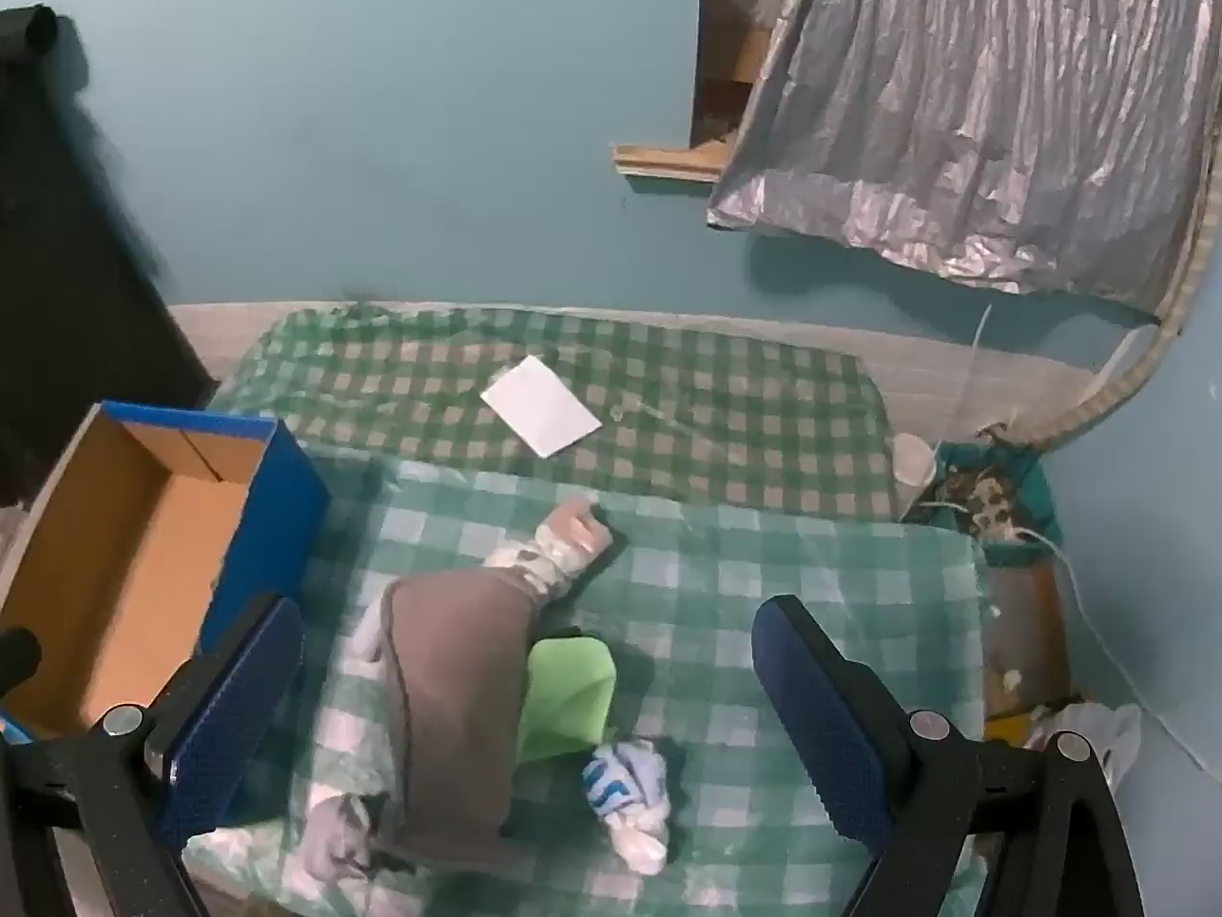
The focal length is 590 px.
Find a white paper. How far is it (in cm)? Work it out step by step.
Position in the image: (542, 405)
Opposite edges: (515, 433), (565, 385)
Span in pixels = sqrt((565 - 515)**2 + (433 - 385)**2) = 69 px
Actual span ~ 11.7 cm
Depth = focal length * actual span / span in pixels = 590 * 11.7 / 69 = 100.0 cm
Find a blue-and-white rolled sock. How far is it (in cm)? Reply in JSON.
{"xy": [628, 790], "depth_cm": 30.7}
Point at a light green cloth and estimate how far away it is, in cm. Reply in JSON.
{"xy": [566, 695], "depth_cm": 33.7}
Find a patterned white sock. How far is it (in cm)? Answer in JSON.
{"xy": [561, 553], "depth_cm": 41.5}
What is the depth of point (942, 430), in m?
1.066
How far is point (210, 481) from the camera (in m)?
0.523
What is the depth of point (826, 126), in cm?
61.1
